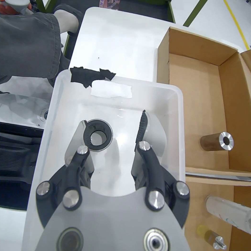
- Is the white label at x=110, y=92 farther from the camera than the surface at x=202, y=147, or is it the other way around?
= surface at x=202, y=147
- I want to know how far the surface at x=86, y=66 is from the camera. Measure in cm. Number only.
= 28
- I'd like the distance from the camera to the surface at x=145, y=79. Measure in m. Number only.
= 0.30
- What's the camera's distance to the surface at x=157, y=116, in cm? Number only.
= 25
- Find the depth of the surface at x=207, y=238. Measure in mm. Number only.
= 212
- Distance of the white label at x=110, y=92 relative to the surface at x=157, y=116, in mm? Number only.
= 113
